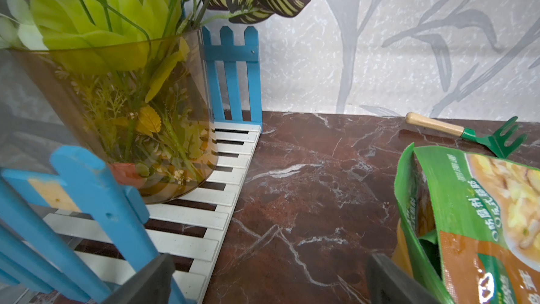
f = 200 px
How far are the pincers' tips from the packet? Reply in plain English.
0.136 m.

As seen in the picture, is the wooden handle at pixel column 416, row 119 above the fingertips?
Yes.

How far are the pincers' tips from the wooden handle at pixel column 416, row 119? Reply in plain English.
0.407 m.

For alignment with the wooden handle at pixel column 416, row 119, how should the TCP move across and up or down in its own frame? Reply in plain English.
Shift 0.274 m to the right and 0.036 m down.

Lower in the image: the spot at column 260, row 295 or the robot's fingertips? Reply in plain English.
In the image, the spot at column 260, row 295 appears lower than the robot's fingertips.

